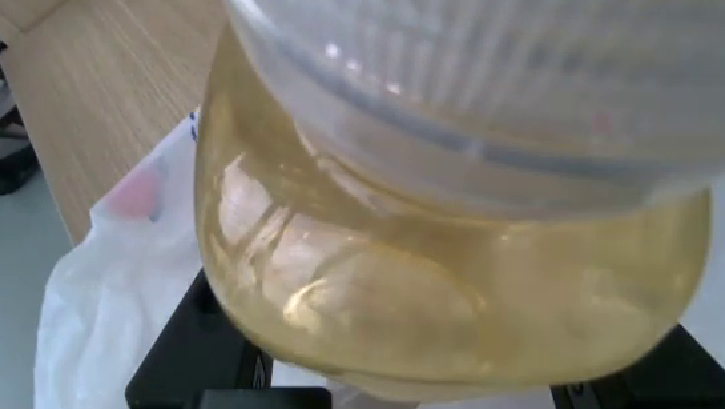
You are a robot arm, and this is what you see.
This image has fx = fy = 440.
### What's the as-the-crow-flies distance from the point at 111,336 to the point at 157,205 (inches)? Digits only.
2.2

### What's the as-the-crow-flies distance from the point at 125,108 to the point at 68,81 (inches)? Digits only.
3.6

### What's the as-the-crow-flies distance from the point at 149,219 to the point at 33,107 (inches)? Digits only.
10.6

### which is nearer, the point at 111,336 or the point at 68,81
point at 111,336

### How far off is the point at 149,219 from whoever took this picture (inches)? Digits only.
7.3

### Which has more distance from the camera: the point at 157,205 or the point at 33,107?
point at 33,107

